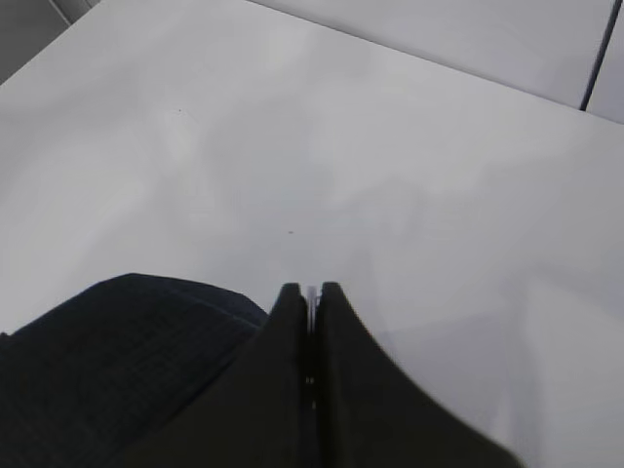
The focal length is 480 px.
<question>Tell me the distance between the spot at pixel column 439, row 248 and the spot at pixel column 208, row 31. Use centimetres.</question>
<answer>Best guess: 32 cm.</answer>
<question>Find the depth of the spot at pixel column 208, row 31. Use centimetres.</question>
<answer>47 cm from the camera.</answer>
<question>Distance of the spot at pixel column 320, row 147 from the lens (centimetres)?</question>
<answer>37 cm from the camera.</answer>
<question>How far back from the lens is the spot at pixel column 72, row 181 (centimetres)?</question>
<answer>About 42 cm.</answer>
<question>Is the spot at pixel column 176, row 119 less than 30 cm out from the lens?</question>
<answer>no</answer>
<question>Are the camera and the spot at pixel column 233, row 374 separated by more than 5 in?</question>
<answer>no</answer>
